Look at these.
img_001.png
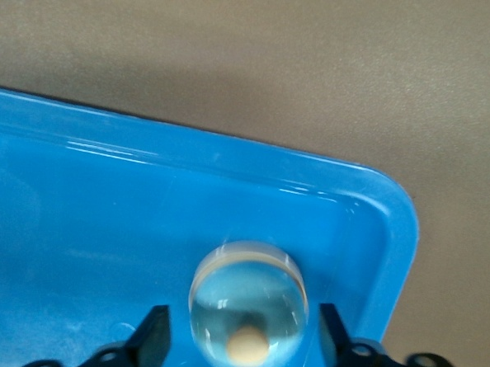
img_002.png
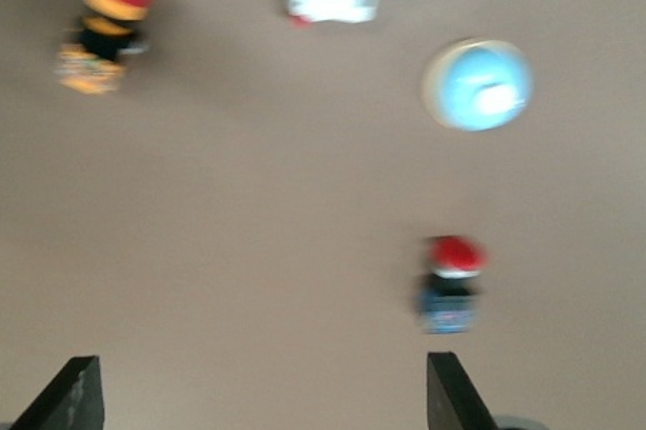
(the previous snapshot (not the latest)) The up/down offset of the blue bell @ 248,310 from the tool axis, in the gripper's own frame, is 1.0 cm up.
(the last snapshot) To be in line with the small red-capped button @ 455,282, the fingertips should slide 13.9 cm to the right.
